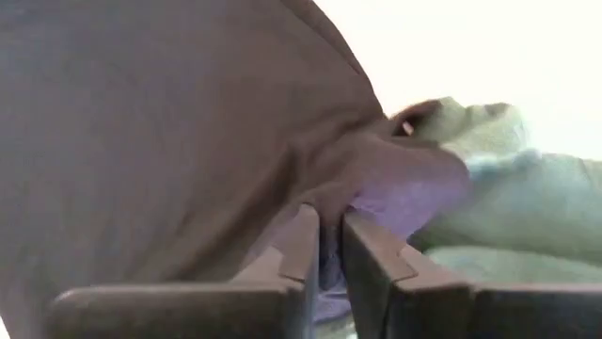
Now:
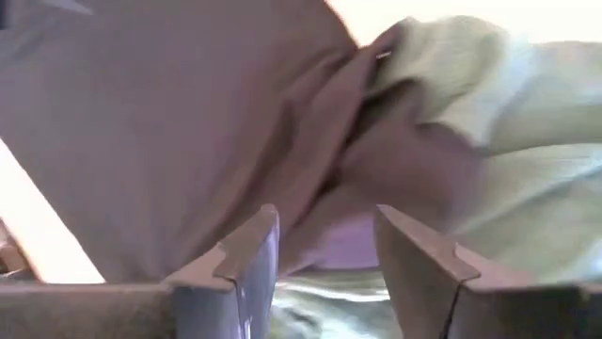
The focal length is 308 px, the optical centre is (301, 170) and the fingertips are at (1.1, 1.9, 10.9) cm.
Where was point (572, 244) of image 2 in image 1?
out of view
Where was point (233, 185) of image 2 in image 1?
[211, 225]
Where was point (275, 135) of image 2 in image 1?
[270, 182]
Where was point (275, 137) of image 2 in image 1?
[269, 184]
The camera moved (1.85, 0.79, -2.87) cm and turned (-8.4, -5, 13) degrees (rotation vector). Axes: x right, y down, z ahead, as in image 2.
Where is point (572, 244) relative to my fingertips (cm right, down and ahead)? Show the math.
In image 1: out of view, so can't triangulate
Estimated depth: about 18.4 cm
Right of the camera: about 16.4 cm
Down from the camera: about 4.5 cm
From the fingertips = (right, down, depth) - fingertips = (16.4, 4.5, 18.4) - (1.1, 1.9, 10.9) = (15.3, 2.6, 7.5) cm
Is that point where the fingertips would close? no
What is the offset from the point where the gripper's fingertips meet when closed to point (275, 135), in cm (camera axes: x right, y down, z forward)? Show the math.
In image 1: (270, 182)
Lens distortion: small
With the camera's turn undone = (270, 182) rotated by (8.4, 5, -13) degrees = (295, 141)
Shift in x = 295 - 275 = 20 px
Pixels from centre = 295 - 301 = -6 px
Depth = (focal length * move right - pixels from centre * move ahead) / shift = (308 * 1.85 - (-6) * (-2.87)) / 20 = (569.8 - 17.22) / 20 = 552.58 / 20 = 27.6 cm
Right of the camera = (x - centre x) * depth / focal length = (275 - 301) * 27.6 / 308 = -2.3 cm
Down from the camera = (y - centre y) * depth / focal length = (135 - 170) * 27.6 / 308 = -3.1 cm
From the fingertips = (right, down, depth) - fingertips = (-2.3, -3.1, 27.6) - (1.1, 1.9, 10.9) = (-3.4, -5.0, 16.7) cm
Is that point where the fingertips would close? no
